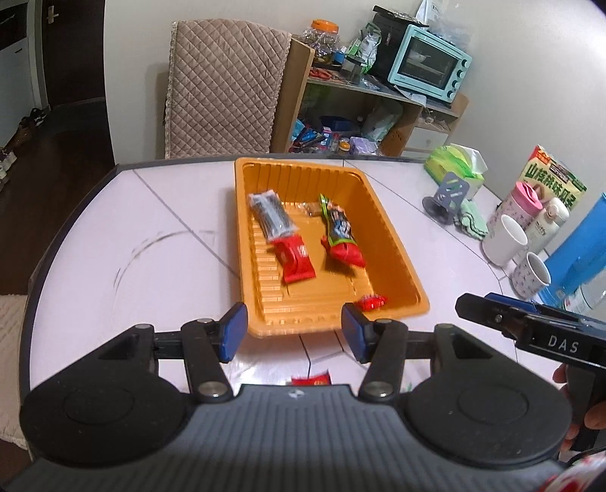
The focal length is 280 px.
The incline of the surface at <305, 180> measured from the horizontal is 76 deg.
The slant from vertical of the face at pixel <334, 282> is 90 deg.
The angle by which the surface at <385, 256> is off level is 77 deg.
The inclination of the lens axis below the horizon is 47 deg.
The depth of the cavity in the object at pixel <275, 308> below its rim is 6.5 cm.
